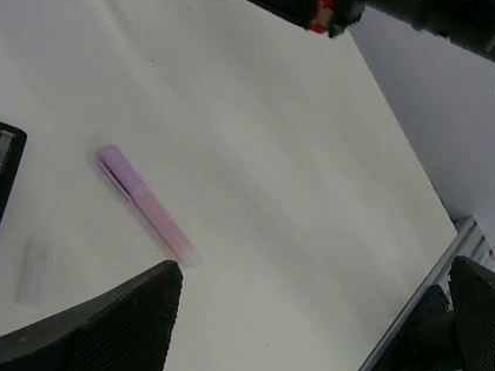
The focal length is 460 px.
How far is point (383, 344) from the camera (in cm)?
53.5
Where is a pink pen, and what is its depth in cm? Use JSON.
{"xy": [112, 161], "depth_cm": 35.7}
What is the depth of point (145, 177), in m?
0.390
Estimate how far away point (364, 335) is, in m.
0.519
